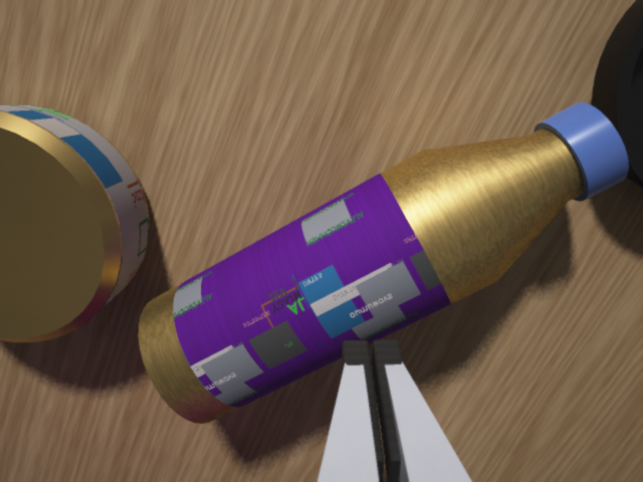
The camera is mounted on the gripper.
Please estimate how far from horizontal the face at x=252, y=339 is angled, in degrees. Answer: 9 degrees
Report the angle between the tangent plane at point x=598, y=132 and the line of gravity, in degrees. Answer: 58 degrees
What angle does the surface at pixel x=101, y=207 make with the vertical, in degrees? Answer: 45 degrees
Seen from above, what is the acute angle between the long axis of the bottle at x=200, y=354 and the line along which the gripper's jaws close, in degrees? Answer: 28 degrees
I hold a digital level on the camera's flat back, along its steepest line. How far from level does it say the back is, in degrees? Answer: 18 degrees
